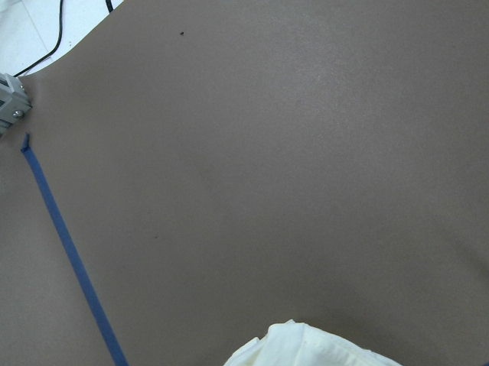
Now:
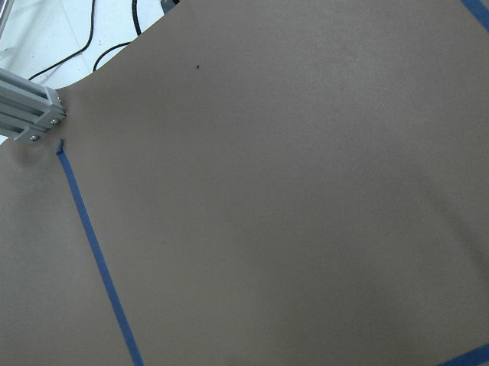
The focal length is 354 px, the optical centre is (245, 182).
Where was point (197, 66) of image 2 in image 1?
[181, 33]
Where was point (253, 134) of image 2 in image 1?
[254, 97]
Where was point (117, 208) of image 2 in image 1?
[97, 203]
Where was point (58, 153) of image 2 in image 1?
[23, 150]
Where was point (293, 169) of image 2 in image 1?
[306, 128]
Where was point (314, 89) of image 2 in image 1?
[320, 37]
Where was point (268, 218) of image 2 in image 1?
[283, 188]
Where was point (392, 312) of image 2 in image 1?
[453, 281]
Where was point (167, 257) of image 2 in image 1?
[162, 252]
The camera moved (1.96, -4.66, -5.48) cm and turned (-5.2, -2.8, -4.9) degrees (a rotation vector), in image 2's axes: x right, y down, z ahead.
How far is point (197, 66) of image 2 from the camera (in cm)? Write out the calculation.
Same point in image 1: (181, 33)
Lens distortion: small
With the camera's turn undone = (181, 33) rotated by (5.2, 2.8, 4.9) degrees = (211, -10)
Disparity in y = -10 - 66 = -76 px
Pixels from centre = -10 - 182 = -192 px
Depth = (focal length * move down - pixels from centre * move ahead) / disparity = (354 * (-4.66) - (-192) * (-5.48)) / (-76) = (-1649.64 - 1052.16) / (-76) = -2701.8 / (-76) = 35.6 cm
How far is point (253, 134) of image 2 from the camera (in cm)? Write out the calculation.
Same point in image 1: (254, 97)
Lens distortion: small
With the camera's turn undone = (254, 97) rotated by (5.2, 2.8, 4.9) degrees = (281, 64)
Disparity in y = 64 - 134 = -70 px
Pixels from centre = 64 - 182 = -118 px
Depth = (focal length * move down - pixels from centre * move ahead) / disparity = (354 * (-4.66) - (-118) * (-5.48)) / (-70) = (-1649.64 - 646.64) / (-70) = -2296.28 / (-70) = 32.8 cm
